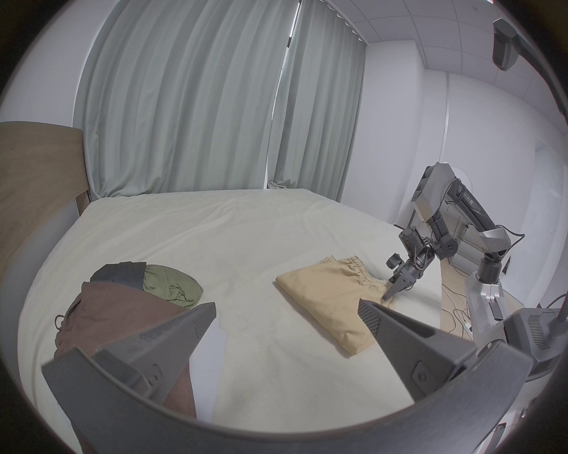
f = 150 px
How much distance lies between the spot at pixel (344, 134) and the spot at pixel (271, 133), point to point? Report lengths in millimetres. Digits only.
1128
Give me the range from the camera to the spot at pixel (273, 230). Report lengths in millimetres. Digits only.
646
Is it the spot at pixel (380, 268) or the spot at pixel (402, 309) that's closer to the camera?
spot at pixel (402, 309)
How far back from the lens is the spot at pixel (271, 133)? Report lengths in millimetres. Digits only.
1261
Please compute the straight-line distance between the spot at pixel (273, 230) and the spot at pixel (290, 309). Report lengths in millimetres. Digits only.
377
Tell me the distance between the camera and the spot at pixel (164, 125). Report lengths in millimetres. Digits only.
723
